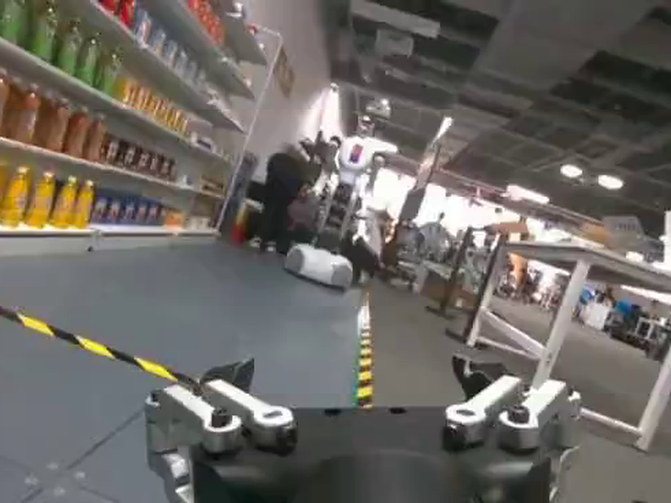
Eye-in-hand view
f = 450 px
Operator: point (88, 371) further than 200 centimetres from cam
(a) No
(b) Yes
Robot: a
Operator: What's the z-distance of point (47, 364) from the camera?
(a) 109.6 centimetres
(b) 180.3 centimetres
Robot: a
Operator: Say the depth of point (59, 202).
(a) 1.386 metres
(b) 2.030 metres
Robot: b
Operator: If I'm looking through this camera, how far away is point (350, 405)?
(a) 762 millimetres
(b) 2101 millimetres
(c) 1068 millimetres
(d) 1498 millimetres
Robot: d
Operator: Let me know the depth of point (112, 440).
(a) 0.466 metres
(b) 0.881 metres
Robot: b
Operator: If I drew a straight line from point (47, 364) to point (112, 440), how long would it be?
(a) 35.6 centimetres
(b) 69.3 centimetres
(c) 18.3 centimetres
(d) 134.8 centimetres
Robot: a
